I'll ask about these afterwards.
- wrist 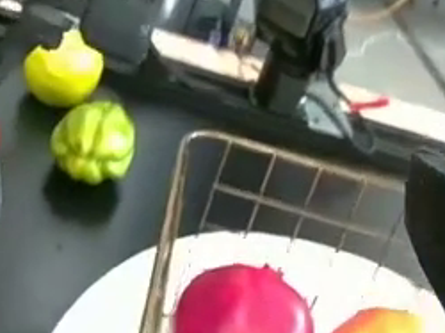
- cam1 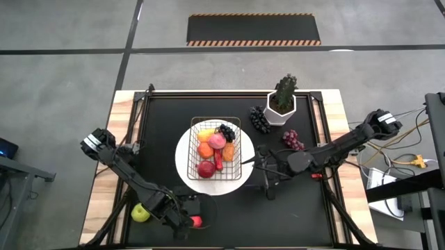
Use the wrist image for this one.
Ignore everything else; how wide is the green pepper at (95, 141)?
Roughly 65 millimetres.
